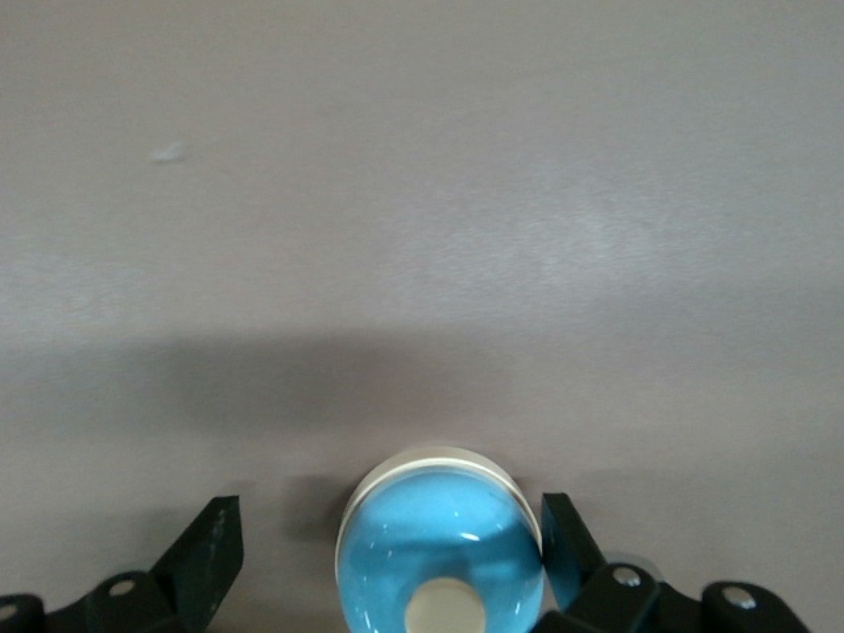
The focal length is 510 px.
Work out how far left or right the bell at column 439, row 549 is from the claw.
0.6 in right
